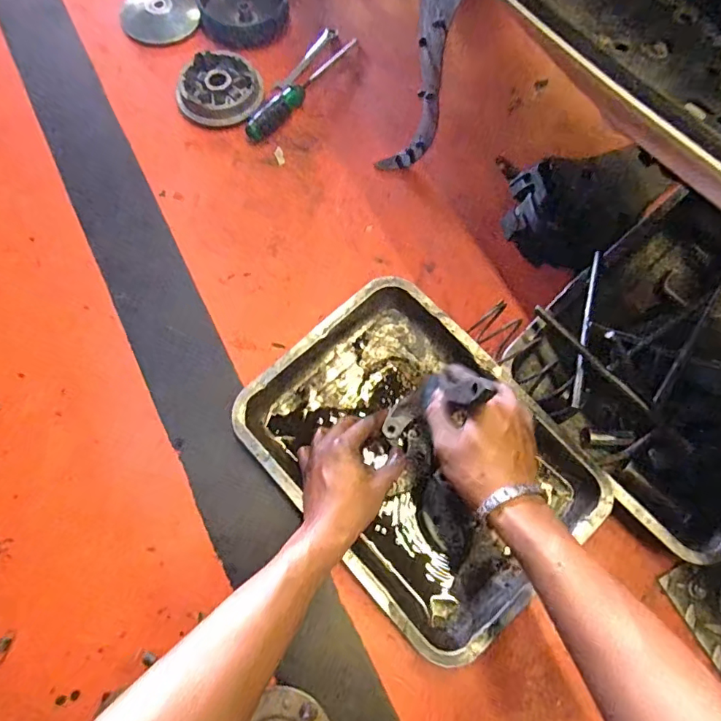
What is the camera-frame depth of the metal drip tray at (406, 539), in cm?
54.1
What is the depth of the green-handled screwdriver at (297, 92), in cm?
72.6
